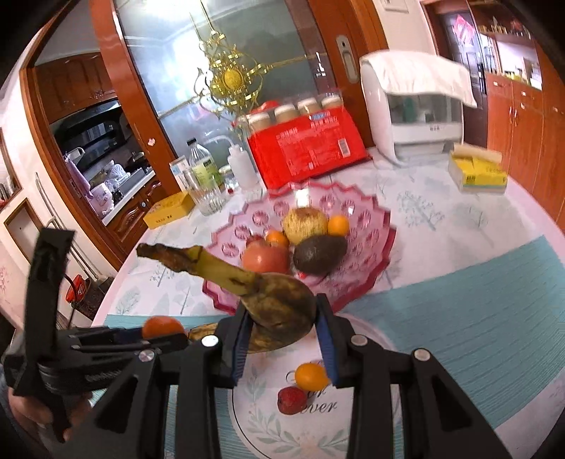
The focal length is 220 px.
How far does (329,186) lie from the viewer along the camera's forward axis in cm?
36.3

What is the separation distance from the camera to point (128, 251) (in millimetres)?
1230

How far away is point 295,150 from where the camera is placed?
0.48 m

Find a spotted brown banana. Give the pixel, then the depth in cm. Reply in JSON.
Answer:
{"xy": [275, 303], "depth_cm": 9.7}

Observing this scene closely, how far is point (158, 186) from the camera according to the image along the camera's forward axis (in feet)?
5.38

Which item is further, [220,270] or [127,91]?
[127,91]

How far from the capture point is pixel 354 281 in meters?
0.24

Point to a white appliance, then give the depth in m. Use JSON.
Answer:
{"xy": [413, 105], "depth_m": 0.358}

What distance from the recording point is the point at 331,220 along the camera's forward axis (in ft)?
1.05

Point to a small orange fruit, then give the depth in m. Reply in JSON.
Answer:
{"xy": [311, 376], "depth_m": 0.185}

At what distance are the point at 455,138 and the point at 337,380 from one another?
2.019 feet

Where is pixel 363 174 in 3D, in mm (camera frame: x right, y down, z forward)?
(198, -170, 489)

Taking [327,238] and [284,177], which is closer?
[327,238]

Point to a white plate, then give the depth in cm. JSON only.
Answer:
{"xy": [261, 416], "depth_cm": 18.4}

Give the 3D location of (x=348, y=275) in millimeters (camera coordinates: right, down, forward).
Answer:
(83, 43, 268)

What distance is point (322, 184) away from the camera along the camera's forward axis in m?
0.37

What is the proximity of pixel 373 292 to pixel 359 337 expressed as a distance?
0.677 ft

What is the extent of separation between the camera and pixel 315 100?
0.47 metres

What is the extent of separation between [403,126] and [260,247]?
42.0 cm

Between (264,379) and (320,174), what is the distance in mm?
457

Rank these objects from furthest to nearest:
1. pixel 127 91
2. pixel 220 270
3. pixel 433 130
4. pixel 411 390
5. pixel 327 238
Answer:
pixel 127 91, pixel 433 130, pixel 327 238, pixel 220 270, pixel 411 390

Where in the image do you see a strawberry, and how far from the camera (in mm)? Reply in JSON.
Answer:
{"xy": [291, 399], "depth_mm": 171}
